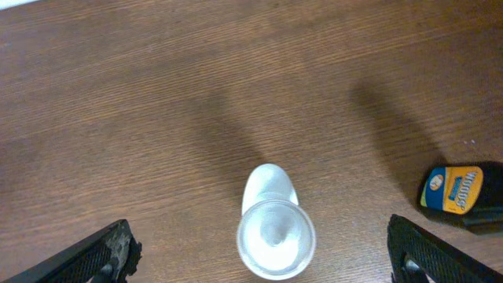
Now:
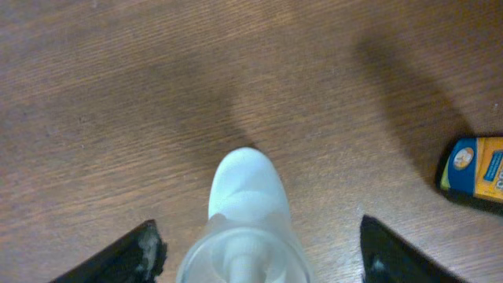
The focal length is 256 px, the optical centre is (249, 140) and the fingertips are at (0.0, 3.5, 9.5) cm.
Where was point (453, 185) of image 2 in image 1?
[428, 204]
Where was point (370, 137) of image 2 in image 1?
[363, 163]
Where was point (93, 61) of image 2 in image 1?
[145, 93]
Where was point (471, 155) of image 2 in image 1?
[441, 180]
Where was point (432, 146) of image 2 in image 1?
[414, 173]
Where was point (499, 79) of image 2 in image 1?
[468, 121]
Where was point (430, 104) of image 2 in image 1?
[412, 139]
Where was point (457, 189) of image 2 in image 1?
[431, 208]
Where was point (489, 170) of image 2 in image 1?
[452, 191]
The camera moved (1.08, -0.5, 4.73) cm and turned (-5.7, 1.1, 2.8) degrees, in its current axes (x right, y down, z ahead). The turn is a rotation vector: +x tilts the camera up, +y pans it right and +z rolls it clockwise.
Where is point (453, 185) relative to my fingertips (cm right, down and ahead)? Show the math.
Match in image 1: (428, 204)
Lens distortion: small
Without the rotation = (428, 204) rotated by (5.7, -1.1, -2.8) degrees = (420, 169)
Disparity in x = 420 - 453 = -33 px
Pixels from centre = 420 - 249 = 171 px
Depth = (focal length × move right - pixels from centre × move ahead) / disparity = (256 × 1.08 - 171 × 4.73) / (-33) = (276.48 - 808.83) / (-33) = -532.35 / (-33) = 16.1 cm
Right of the camera ≈ 13.0 cm
Down from the camera ≈ 2.8 cm
From the fingertips = (right, down, depth) - fingertips = (13.0, 2.8, 16.1) - (0.0, 3.5, 9.5) = (13.0, -0.7, 6.6) cm
Between the fingers? no
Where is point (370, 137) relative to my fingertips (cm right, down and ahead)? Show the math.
Match in image 1: (363, 163)
Lens distortion: small
Without the rotation = (363, 163) rotated by (5.7, -1.1, -2.8) degrees = (357, 132)
Disparity in x = 357 - 370 = -13 px
Pixels from centre = 357 - 249 = 108 px
Depth = (focal length × move right - pixels from centre × move ahead) / disparity = (256 × 1.08 - 108 × 4.73) / (-13) = (276.48 - 510.84) / (-13) = -234.36 / (-13) = 18.0 cm
Right of the camera = (x - centre x) × depth / focal length = (370 - 249) × 18.0 / 256 = 8.5 cm
Down from the camera = (y - centre y) × depth / focal length = (137 - 140) × 18.0 / 256 = -0.2 cm
From the fingertips = (right, down, depth) - fingertips = (8.5, -0.2, 18.0) - (0.0, 3.5, 9.5) = (8.5, -3.7, 8.5) cm
Between the fingers? no
